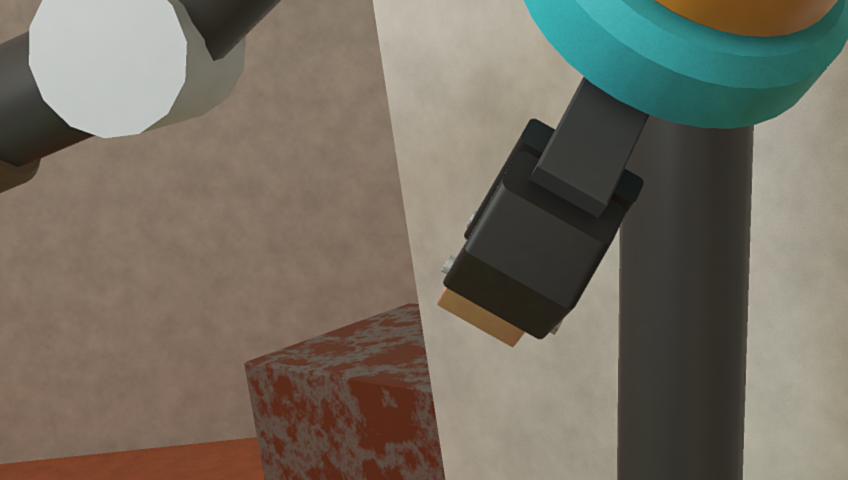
Of the point at (722, 295) and the point at (203, 164), nearest the camera position is the point at (722, 295).
Of the point at (129, 456) and the point at (583, 56), nearest the camera position is the point at (583, 56).
Of the point at (352, 237) and the point at (705, 343), nearest the camera position is the point at (705, 343).
Measured in 3D, the distance from the point at (352, 237) to the point at (203, 164) is 0.47 m.
From the viewpoint of this photo, the point at (167, 303) is 3.74 m away.
